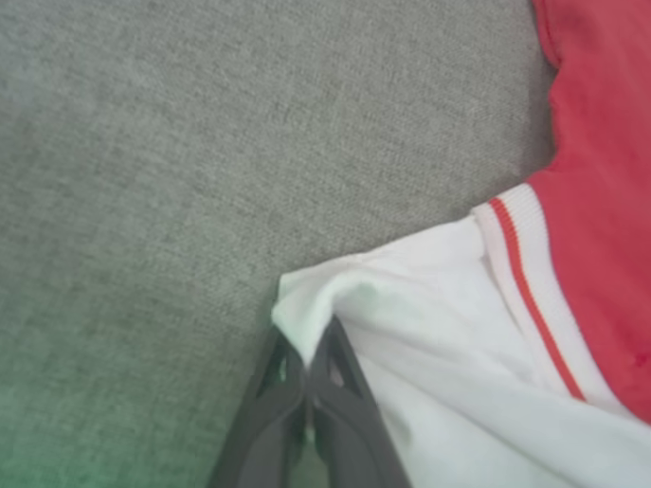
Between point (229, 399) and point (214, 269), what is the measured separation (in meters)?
0.025

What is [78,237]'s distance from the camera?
0.084 m

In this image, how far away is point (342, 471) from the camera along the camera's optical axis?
0.213 feet

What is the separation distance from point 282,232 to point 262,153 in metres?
0.018

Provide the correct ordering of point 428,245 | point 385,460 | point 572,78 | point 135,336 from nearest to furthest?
point 385,460, point 135,336, point 428,245, point 572,78

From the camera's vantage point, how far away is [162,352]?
86 mm

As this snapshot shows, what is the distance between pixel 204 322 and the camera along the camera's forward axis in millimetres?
89

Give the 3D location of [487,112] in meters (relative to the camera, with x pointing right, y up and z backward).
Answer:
(0.046, 0.038, -0.133)

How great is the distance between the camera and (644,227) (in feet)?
0.449

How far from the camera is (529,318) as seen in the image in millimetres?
112

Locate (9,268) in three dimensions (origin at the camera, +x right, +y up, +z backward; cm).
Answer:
(-5.5, -0.4, -7.9)

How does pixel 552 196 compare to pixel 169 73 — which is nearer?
pixel 169 73

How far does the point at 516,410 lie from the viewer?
3.94 inches

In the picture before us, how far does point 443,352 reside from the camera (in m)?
0.100

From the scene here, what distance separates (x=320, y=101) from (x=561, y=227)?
0.237ft

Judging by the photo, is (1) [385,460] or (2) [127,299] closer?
(1) [385,460]

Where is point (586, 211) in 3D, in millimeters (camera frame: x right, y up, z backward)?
(73, 9, -131)

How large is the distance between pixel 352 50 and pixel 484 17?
0.055 m

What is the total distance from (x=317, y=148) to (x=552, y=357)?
75mm

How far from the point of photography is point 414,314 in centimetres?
9.9

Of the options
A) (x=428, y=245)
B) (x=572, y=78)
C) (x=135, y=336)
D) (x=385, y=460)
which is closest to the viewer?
(x=385, y=460)

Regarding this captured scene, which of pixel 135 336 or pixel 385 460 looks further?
pixel 135 336

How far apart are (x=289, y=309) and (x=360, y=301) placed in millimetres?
15
